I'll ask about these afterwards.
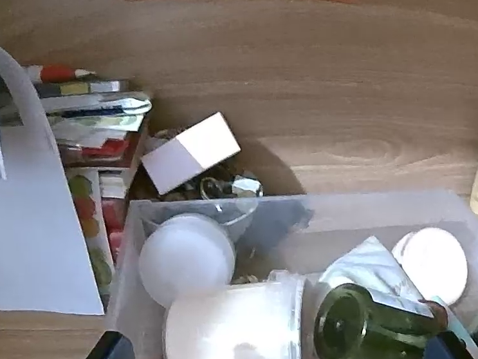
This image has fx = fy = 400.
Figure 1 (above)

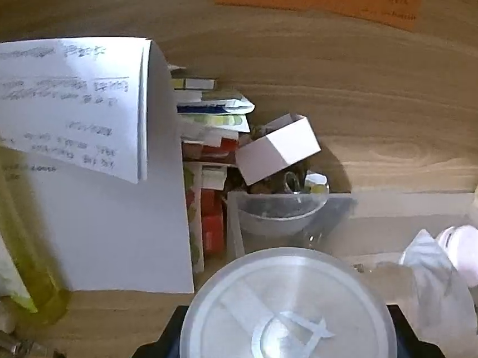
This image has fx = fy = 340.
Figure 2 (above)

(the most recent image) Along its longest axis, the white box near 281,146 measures 7.1 cm.
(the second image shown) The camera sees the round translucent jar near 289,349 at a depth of 9.1 cm.
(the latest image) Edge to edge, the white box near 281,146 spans 3.3 cm.
